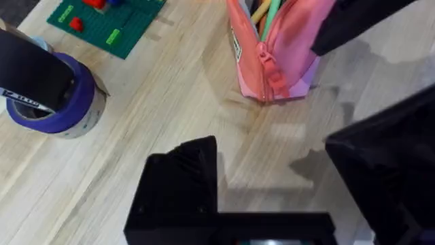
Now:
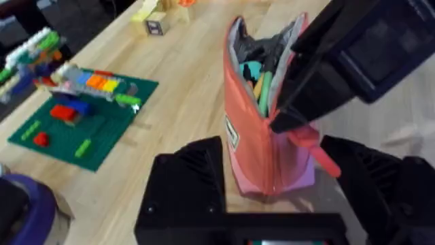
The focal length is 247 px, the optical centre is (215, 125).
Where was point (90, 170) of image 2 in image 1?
[120, 57]
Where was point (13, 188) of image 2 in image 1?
[63, 64]
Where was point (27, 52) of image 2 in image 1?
out of view
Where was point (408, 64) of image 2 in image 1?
moved
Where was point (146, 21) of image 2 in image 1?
out of view
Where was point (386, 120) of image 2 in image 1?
[401, 45]
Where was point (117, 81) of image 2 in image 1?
out of view
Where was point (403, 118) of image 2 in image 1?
[420, 45]
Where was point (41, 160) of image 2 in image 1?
[78, 44]
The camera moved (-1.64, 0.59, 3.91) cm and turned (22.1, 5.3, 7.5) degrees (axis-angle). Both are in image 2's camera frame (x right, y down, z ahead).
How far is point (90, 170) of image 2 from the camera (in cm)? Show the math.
Same point in image 1: (120, 57)
Lens distortion: small
With the camera's turn undone = (120, 57) rotated by (-22.1, -5.3, -7.5) degrees = (93, 168)
Shift in x = 93 - 90 = 3 px, too small to triangulate
Depth ≈ 30.1 cm
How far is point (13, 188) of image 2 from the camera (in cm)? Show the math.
Same point in image 1: (63, 64)
Lens distortion: small
With the camera's turn undone = (63, 64) rotated by (-22.1, -5.3, -7.5) degrees = (29, 183)
Shift in x = 29 - 13 = 16 px
Pixels from centre = 29 - 215 = -186 px
Depth = (focal length · move right - pixels from centre · move ahead) / shift = (247 · (-1.64) - (-186) · 3.91) / 16 = (-405.08 - (-727.26)) / 16 = 322.18 / 16 = 20.1 cm
